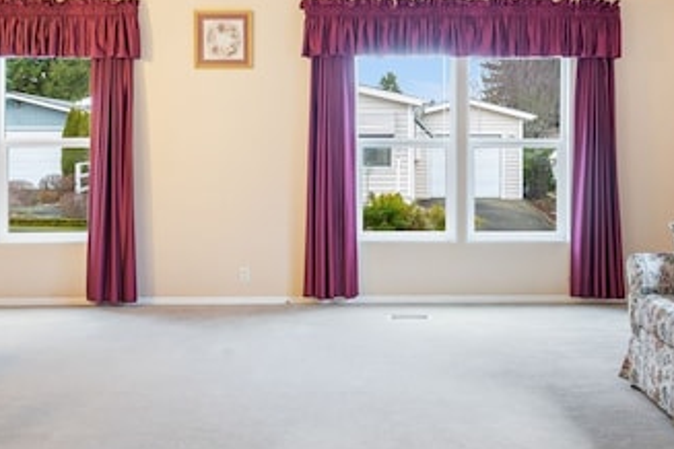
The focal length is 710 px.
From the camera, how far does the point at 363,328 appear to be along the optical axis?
464 centimetres

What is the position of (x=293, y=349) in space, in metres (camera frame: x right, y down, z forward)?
(-0.23, 0.70, 4.19)

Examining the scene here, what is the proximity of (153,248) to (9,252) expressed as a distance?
42.5 inches

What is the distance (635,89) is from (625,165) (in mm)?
582

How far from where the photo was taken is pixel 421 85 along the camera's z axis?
5.35m

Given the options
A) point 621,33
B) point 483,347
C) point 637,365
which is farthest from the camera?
point 621,33

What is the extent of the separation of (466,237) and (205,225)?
1.96 m

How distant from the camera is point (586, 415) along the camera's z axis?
302 centimetres

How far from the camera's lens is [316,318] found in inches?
194

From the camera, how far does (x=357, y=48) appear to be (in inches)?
201

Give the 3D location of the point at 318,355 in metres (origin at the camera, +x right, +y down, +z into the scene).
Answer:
(-0.09, 0.71, 4.06)

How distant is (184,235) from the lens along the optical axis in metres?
5.47

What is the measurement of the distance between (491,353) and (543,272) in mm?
1507

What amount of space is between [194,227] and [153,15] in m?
1.60

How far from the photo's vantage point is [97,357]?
417 cm

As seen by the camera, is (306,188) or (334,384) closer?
(334,384)

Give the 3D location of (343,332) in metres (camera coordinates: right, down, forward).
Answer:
(0.05, 0.66, 4.54)

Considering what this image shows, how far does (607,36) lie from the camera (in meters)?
4.94

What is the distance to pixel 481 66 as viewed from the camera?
17.3ft

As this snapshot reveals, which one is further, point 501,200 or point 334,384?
point 501,200

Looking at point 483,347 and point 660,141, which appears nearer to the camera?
point 483,347

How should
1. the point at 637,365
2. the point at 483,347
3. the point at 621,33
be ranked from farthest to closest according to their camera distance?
the point at 621,33 → the point at 483,347 → the point at 637,365

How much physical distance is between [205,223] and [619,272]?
10.1ft
